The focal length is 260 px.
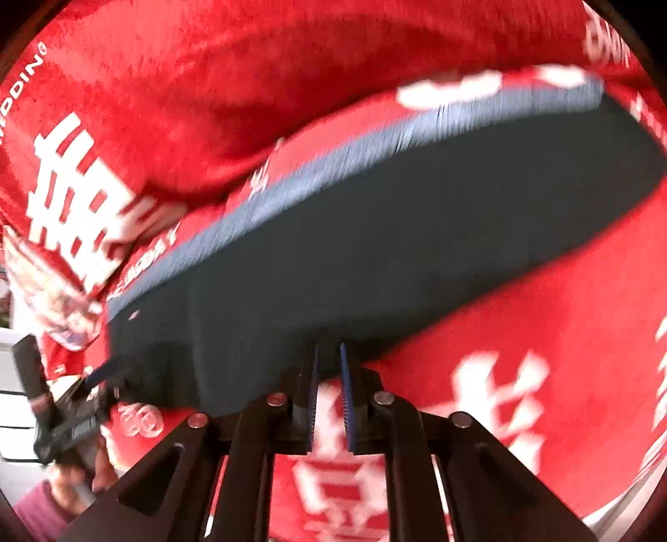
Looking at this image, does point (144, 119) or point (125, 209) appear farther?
point (125, 209)

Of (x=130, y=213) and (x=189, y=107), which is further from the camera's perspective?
(x=130, y=213)

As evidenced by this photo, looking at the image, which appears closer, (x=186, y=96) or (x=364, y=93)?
(x=186, y=96)

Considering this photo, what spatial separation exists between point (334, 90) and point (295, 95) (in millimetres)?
45

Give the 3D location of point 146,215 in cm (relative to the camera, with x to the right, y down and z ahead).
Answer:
(-29.2, -11.0, 33.0)

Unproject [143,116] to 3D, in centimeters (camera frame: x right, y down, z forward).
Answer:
(-22.5, -20.4, 20.1)

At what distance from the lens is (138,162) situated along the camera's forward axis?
0.24 m

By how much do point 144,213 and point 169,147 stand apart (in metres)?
0.13

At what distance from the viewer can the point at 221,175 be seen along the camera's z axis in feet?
0.98

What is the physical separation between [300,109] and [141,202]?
0.869ft

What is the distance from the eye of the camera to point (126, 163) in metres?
0.23

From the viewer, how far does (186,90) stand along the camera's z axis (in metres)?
0.19

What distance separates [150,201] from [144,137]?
0.354 feet

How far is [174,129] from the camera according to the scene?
0.24 metres

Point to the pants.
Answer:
[375,234]

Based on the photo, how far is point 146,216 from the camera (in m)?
0.33

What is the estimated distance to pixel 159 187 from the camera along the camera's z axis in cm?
28.8

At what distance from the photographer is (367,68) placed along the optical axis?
200mm
